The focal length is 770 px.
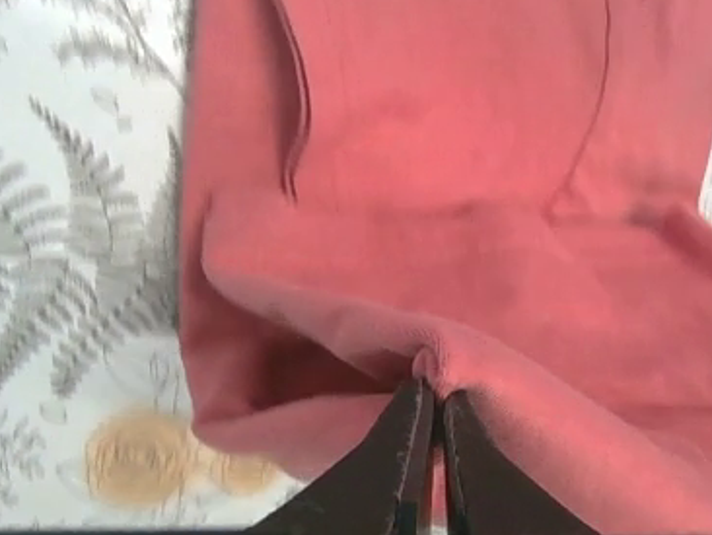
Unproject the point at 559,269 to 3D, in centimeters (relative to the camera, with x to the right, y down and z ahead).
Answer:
(8.2, 0.1, 30.2)

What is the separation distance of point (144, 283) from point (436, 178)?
0.118 metres

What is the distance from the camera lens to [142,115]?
0.889ft

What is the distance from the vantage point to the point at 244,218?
0.897 ft

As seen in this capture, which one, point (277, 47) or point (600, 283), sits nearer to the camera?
point (277, 47)

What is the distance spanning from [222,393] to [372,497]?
177 mm

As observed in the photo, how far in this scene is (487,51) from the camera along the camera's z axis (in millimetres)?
312

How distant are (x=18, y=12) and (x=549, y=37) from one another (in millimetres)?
199

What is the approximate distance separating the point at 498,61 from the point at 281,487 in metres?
0.197

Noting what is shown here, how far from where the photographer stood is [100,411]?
0.925 ft

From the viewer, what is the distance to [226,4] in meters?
0.270

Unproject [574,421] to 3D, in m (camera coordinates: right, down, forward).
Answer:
(0.048, 0.034, 0.164)

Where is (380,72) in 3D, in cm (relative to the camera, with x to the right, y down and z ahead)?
(1.0, -7.3, 29.1)

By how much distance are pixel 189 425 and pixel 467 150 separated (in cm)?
15.4

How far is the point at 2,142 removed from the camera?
25.6cm

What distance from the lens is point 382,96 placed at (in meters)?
0.292

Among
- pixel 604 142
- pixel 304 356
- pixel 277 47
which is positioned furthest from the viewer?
pixel 604 142

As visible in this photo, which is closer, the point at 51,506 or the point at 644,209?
the point at 51,506

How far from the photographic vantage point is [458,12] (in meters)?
0.303

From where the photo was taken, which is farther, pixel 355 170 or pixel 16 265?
pixel 355 170

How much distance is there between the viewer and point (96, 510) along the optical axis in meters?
0.287

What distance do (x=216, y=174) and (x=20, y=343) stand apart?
87 millimetres

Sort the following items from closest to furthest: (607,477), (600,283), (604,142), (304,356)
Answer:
(607,477) → (304,356) → (600,283) → (604,142)
